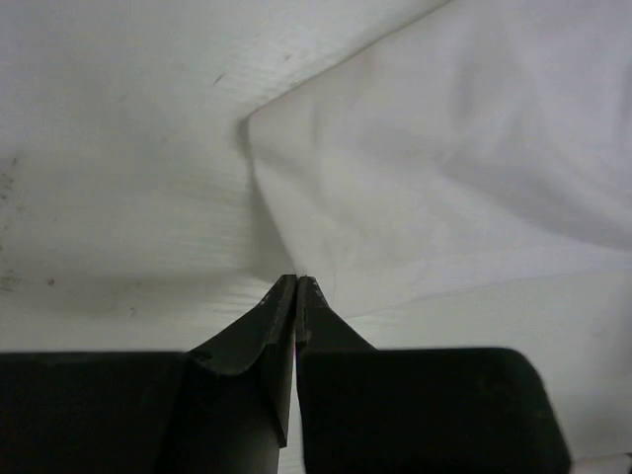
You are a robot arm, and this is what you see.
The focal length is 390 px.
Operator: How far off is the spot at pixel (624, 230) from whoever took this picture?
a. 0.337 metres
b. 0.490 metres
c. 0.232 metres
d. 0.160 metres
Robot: c
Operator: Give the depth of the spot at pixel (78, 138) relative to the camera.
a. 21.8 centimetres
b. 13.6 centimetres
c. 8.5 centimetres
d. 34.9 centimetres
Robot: b
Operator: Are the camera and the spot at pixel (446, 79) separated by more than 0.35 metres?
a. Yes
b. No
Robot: b
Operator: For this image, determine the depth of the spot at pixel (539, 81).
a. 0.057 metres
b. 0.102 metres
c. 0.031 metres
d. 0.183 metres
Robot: d
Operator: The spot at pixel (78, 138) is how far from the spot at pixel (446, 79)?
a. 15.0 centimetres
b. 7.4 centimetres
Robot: a
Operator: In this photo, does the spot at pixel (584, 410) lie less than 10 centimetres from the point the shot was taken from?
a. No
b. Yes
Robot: a
